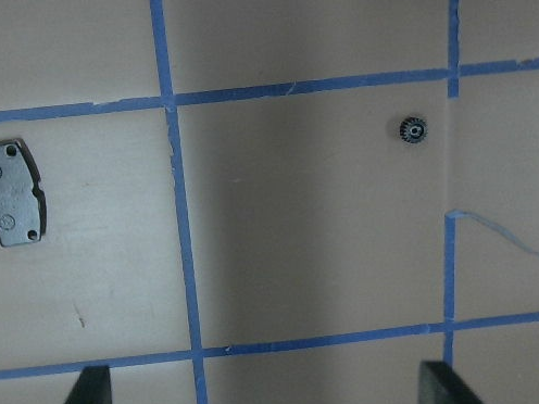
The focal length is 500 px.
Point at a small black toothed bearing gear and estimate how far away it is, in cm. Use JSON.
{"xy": [413, 128], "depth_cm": 43.4}
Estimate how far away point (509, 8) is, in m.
0.418
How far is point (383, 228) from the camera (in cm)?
45.8
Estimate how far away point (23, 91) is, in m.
0.416
